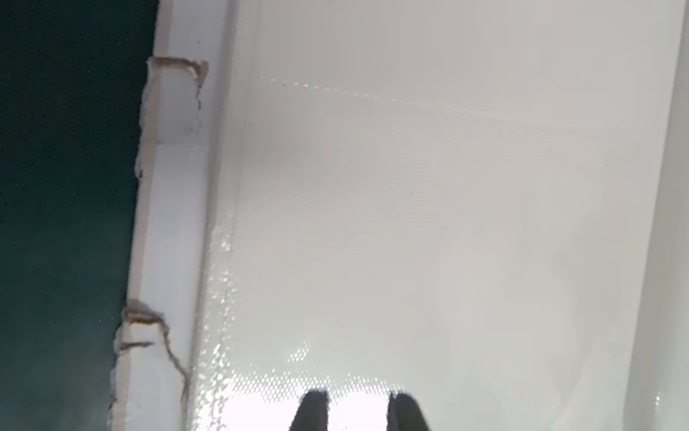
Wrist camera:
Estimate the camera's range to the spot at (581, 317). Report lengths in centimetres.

19.3 cm

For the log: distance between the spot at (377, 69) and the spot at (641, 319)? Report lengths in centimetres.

15.2 cm

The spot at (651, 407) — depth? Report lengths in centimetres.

21.0 cm

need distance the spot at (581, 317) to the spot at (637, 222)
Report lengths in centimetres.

4.2 cm

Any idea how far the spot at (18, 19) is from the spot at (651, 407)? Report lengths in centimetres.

25.1 cm

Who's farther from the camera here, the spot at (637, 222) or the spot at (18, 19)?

The spot at (637, 222)

